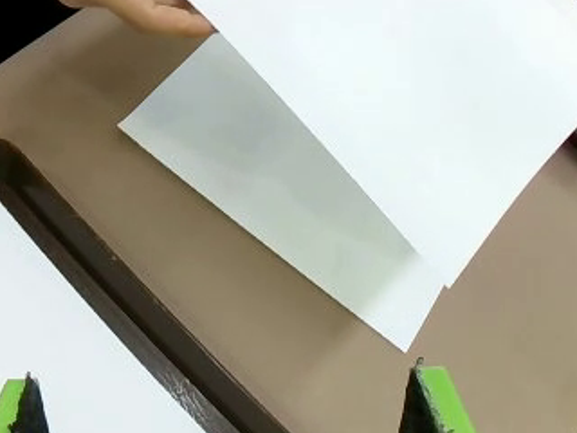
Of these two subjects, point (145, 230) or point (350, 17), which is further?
point (145, 230)

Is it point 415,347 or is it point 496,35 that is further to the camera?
point 415,347

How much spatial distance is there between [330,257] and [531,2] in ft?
0.822

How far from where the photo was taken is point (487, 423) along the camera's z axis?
1.695ft

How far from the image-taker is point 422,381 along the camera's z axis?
0.140 metres

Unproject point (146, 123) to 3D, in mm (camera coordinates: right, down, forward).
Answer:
(-115, -76, 522)

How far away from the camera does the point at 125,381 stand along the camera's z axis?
0.437m

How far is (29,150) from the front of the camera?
19.00 inches

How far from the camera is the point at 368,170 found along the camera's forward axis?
1.225ft

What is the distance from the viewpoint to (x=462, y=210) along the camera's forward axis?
1.266 ft

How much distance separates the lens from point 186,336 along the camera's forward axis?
0.443 metres

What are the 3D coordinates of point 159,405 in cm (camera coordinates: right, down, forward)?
(-8.8, 13.3, 43.8)

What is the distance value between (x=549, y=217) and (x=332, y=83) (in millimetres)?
348

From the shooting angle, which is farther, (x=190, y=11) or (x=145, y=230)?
(x=145, y=230)

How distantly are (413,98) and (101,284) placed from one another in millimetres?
253

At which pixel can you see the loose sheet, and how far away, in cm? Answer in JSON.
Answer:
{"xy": [264, 156], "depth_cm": 54.4}

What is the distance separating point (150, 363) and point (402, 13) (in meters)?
0.292

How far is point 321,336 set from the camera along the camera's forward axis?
501 millimetres
